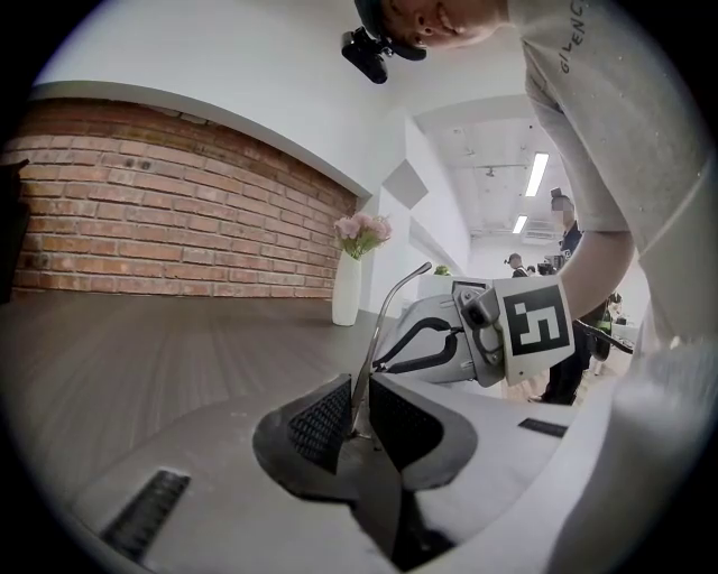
<question>How do point [324, 369] and point [421, 216] compare, which is closer to the camera?
Options: point [421, 216] | point [324, 369]</question>
<answer>point [324, 369]</answer>
<question>How do point [387, 343] and point [272, 156] compare, which is closer to the camera?
Options: point [387, 343] | point [272, 156]</question>
<answer>point [387, 343]</answer>
<question>How do point [311, 232] and point [447, 161] compare, which is closer to the camera?
Options: point [311, 232] | point [447, 161]</question>
<answer>point [311, 232]</answer>
<question>please estimate depth for point [426, 221]
Options: 165.6 cm | 309.7 cm | 88.6 cm | 579.2 cm</question>
<answer>165.6 cm</answer>
<question>dist point [426, 221] to point [447, 161]?
Options: 18.3 cm | 38.7 cm | 81.7 cm | 172.5 cm</question>
<answer>172.5 cm</answer>
<question>Find the real distance, not the image one, between point [272, 156] and point [311, 232].
Options: 76.4 cm | 23.7 cm | 42.6 cm | 136.9 cm</question>
<answer>42.6 cm</answer>
